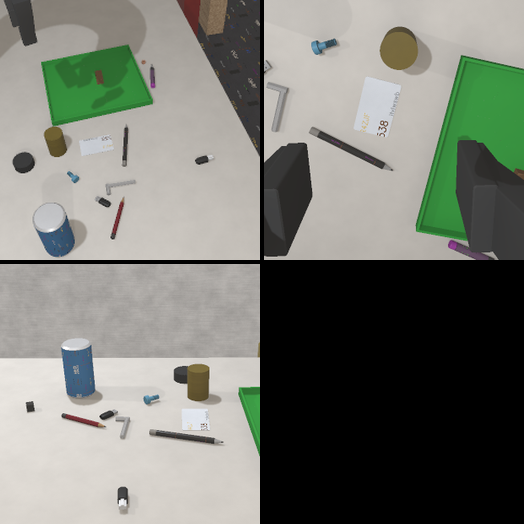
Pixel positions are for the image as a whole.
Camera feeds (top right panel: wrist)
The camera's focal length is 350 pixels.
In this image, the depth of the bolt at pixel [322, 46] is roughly 48.2 cm.
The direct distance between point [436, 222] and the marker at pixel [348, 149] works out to 19.5 cm.
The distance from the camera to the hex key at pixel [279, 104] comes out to 52.2 cm.
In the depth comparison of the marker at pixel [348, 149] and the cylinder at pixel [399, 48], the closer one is the cylinder.
